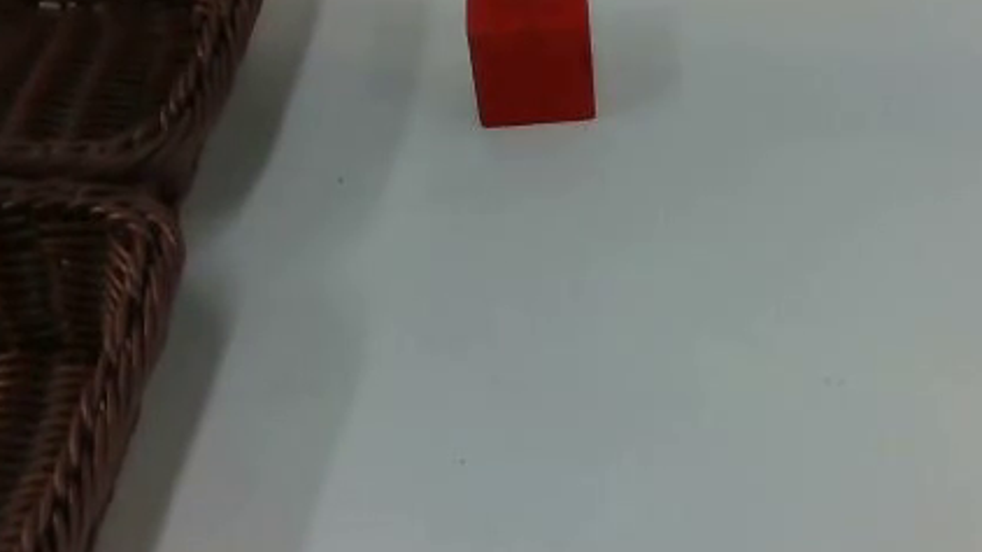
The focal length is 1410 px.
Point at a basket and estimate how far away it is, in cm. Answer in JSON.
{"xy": [19, 294], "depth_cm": 48.8}
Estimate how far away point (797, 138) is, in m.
0.57
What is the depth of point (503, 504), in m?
0.46
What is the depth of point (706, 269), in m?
0.53
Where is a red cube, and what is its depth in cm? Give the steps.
Pixel: (527, 1)
Edges: (471, 44), (589, 35)
Size in the image = √((589 - 471)² + (44 - 35)²) = 118 px
True size ≈ 4.6 cm
Depth = focal length × true size / size in the image = 1410 × 4.6 / 118 = 55.0 cm
